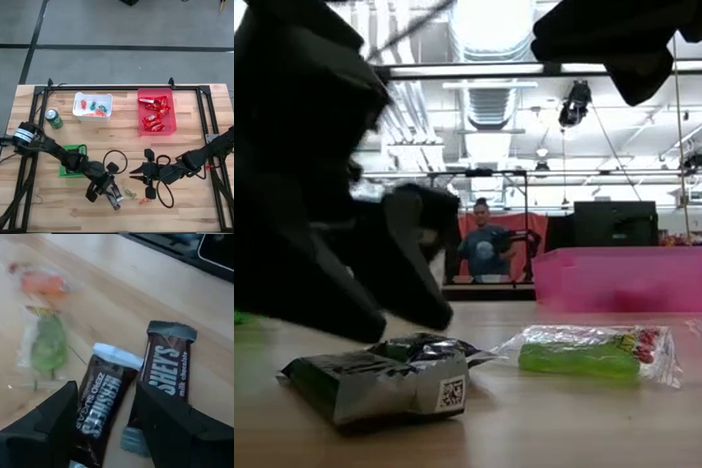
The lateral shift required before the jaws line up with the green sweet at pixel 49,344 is 3.8 centimeters left.
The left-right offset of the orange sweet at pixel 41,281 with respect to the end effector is 5.4 centimeters left.
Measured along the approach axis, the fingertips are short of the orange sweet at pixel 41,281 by 10.9 centimeters.
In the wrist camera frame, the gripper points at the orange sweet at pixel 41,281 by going up.
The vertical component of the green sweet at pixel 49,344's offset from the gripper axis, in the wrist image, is 1.0 centimeters up.
